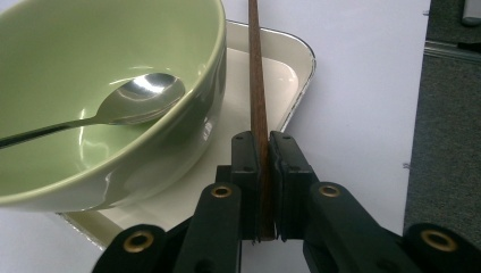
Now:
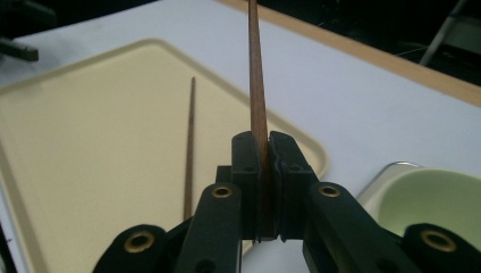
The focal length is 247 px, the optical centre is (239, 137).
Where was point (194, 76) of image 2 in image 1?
out of view
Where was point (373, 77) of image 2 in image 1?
out of view
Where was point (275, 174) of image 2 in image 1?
on the gripper
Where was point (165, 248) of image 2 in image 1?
on the gripper
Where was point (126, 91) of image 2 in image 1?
out of view
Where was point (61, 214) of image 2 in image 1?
out of view
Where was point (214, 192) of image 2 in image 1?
on the gripper
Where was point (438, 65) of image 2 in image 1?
out of view
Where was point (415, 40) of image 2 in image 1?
out of view
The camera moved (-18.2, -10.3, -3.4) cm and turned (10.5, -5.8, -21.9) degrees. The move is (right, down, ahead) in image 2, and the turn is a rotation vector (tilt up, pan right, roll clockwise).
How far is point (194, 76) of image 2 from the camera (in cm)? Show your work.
Same point in image 1: out of view, so can't triangulate
Depth by eye ≈ 36.5 cm
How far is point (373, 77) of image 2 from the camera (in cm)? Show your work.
Same point in image 1: out of view, so can't triangulate
Depth by eye ≈ 37.8 cm
